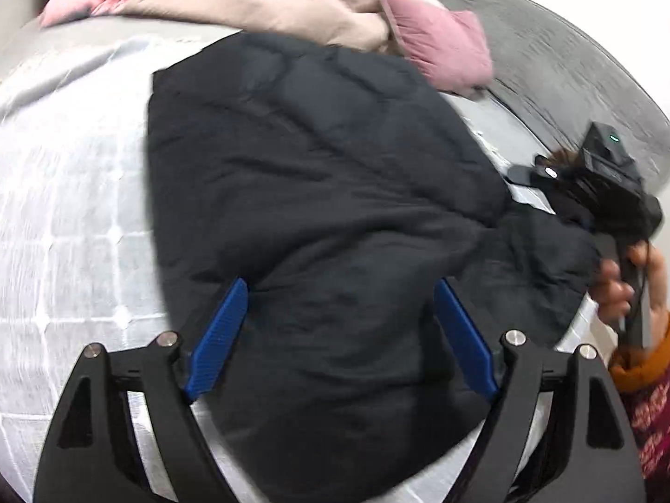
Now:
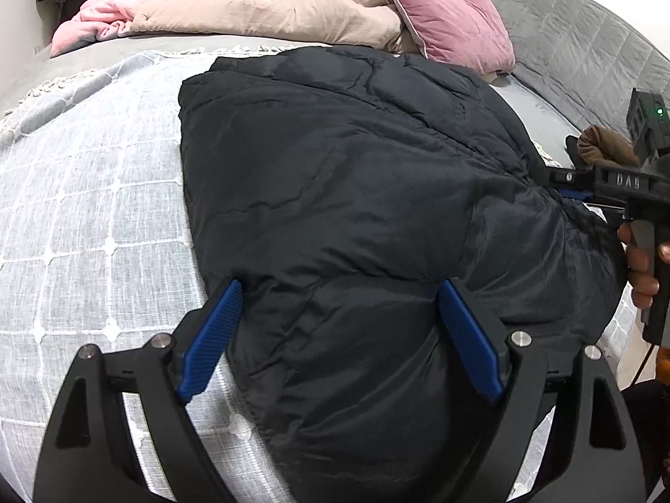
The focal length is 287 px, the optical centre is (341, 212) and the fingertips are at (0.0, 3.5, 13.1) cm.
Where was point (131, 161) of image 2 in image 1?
[132, 148]
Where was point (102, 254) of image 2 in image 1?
[107, 241]
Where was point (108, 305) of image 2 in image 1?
[117, 293]
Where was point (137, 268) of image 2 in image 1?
[145, 257]
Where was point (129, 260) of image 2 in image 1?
[136, 248]
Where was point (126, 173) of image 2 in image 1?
[128, 160]
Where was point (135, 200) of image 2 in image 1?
[139, 189]
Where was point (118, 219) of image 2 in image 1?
[123, 207]
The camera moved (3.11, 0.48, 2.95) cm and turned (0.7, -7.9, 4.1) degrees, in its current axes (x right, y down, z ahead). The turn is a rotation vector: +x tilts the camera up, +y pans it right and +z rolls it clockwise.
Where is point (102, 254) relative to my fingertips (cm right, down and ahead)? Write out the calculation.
Match in image 1: (107, 241)
Lens distortion: too large to triangulate
Depth ≈ 17.0 cm
Right of the camera ≈ -19.4 cm
Down from the camera ≈ 3.5 cm
From the fingertips = (right, down, depth) − fingertips = (-19.4, 3.5, 17.0) − (0.0, 3.5, 13.1) = (-19.4, 0.0, 3.9) cm
Between the fingers? no
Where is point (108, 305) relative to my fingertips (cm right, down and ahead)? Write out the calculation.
Match in image 1: (117, 293)
Lens distortion: too large to triangulate
Depth ≈ 14.9 cm
Right of the camera ≈ -17.0 cm
Down from the camera ≈ 6.9 cm
From the fingertips = (right, down, depth) − fingertips = (-17.0, 6.9, 14.9) − (0.0, 3.5, 13.1) = (-17.0, 3.4, 1.8) cm
Between the fingers? no
